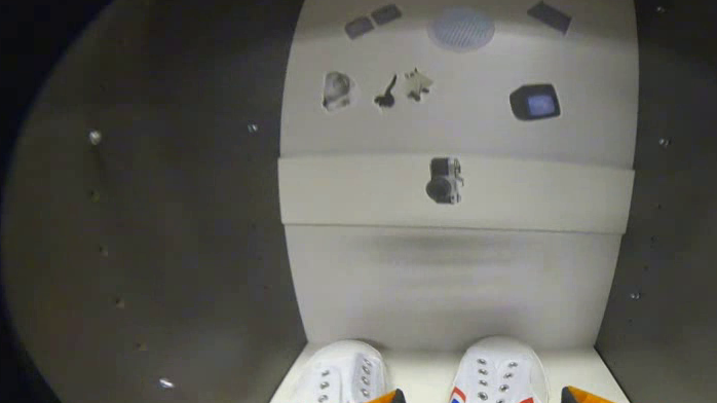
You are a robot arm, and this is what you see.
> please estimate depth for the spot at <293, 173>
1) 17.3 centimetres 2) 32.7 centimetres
2) 32.7 centimetres
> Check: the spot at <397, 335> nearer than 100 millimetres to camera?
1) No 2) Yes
1) No
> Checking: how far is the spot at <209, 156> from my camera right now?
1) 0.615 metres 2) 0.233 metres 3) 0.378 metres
2) 0.233 metres
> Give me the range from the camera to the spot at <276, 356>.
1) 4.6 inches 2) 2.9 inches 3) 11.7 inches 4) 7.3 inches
3) 11.7 inches
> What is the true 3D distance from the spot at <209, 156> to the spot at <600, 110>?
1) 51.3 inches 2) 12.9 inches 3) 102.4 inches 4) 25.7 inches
2) 12.9 inches
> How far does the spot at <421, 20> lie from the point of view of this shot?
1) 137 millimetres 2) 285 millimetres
2) 285 millimetres
